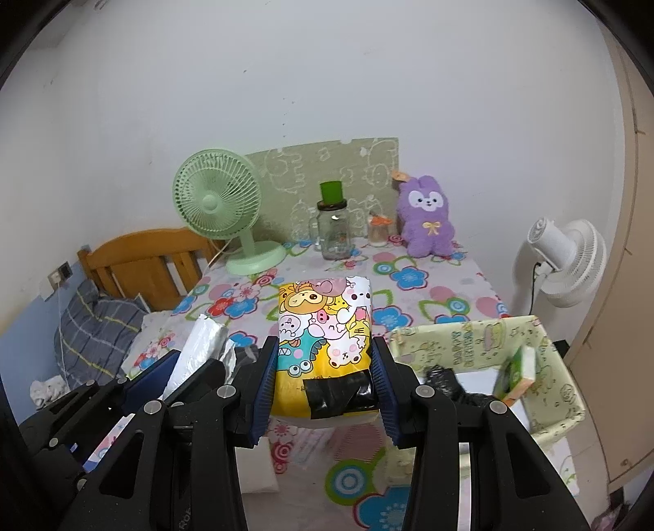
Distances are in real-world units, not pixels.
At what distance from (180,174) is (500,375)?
67.8 centimetres

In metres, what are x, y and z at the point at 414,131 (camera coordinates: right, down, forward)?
(0.236, -0.390, 0.550)

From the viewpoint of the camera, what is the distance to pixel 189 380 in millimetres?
108

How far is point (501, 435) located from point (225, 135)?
0.791 metres

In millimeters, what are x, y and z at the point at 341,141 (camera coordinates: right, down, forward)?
(44, -365, 589)

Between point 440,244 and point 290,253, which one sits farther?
point 290,253

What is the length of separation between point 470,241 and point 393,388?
0.764 metres

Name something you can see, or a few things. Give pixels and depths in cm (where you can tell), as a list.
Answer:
- white pack (204, 347): 13.1 cm
- pale green fabric bin (548, 347)
- black bag (445, 377): 25.1 cm
- yellow cartoon-print pack (324, 326): 11.5 cm
- white fan (563, 261)
- green-and-white packet (517, 374): 19.9 cm

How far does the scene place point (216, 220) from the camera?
0.499 m

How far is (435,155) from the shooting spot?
57.4 centimetres

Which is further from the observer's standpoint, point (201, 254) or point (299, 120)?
point (201, 254)

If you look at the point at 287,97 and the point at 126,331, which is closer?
the point at 287,97

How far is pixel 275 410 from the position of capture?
0.096 meters

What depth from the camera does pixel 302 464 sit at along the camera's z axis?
22.6cm

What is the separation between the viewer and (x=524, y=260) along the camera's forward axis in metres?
0.688

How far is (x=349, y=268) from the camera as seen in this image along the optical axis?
0.578m

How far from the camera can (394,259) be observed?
0.583 meters

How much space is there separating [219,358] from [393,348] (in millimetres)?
165
